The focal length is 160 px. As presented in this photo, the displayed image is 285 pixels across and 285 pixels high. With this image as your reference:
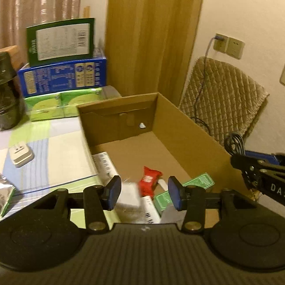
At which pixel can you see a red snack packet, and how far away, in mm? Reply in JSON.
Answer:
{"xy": [150, 180], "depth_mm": 327}

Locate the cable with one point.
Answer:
(235, 145)

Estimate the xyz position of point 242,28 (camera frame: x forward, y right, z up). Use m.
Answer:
(0.483, 0.434, 0.494)

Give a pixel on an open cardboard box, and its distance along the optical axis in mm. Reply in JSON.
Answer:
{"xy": [188, 140], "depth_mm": 349}

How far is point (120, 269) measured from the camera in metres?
0.039

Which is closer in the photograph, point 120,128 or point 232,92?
point 120,128

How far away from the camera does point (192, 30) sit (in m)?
0.690

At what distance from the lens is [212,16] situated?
1.898 feet

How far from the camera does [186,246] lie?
1.93 inches

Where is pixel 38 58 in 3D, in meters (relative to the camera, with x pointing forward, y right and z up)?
(0.345, -0.294, 0.232)

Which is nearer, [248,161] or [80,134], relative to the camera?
[248,161]

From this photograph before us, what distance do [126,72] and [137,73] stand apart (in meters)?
0.059

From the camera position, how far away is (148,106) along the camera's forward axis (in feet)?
1.351

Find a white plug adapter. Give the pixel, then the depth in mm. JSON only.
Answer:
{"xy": [20, 155], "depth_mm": 328}

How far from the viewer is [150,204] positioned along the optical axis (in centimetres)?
28.3

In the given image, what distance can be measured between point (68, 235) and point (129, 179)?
30.9 centimetres

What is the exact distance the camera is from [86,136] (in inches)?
15.13

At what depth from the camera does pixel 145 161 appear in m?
0.400

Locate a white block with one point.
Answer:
(128, 197)

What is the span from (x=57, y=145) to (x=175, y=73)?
2.355 feet

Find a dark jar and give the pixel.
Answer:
(2,92)

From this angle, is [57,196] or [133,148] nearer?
[57,196]

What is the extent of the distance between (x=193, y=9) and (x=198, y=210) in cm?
91.5
